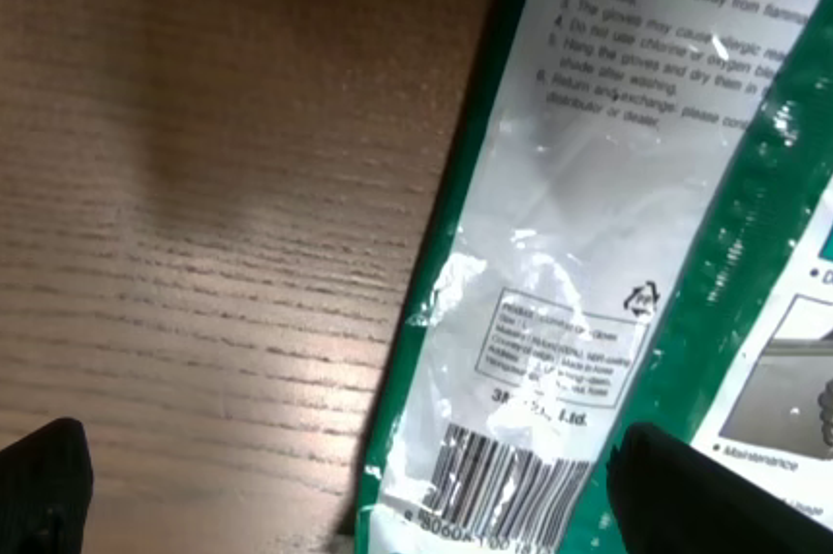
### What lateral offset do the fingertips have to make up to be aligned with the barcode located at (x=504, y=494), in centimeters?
That's 4.0 centimeters right.

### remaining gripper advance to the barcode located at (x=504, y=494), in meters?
Looks like 0.042 meters.

